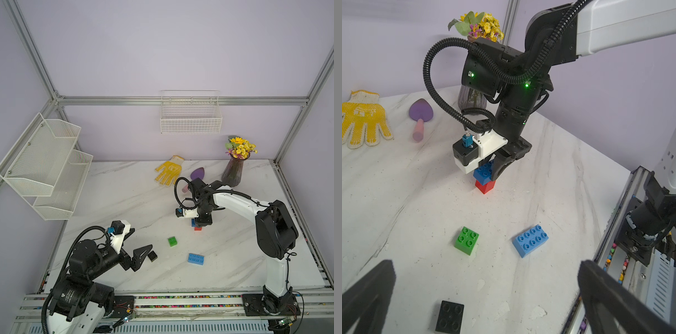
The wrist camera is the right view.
<question>So how far away from us is the red brick at pixel (485,187) in this picture? In millimetres, please. Digits only.</question>
<answer>419</answer>
<question>How far must I translate sideways so my jaws align with the red brick at pixel (485,187)? In millimetres, please. Digits only. Positive means left.</question>
<answer>9</answer>
